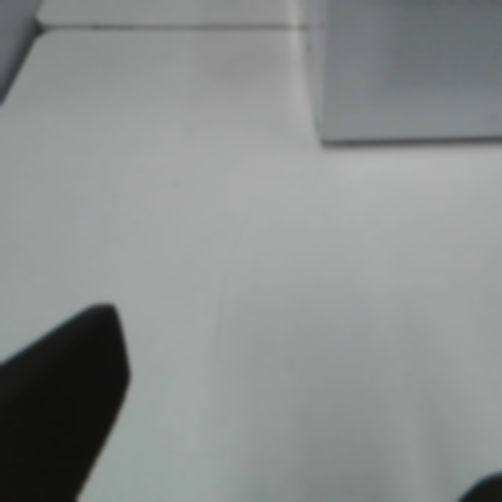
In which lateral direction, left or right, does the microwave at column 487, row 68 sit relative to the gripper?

right

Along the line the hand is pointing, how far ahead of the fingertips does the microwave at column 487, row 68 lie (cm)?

about 40.3 cm

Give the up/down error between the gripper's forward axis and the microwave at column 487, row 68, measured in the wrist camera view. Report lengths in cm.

up: 4.0 cm

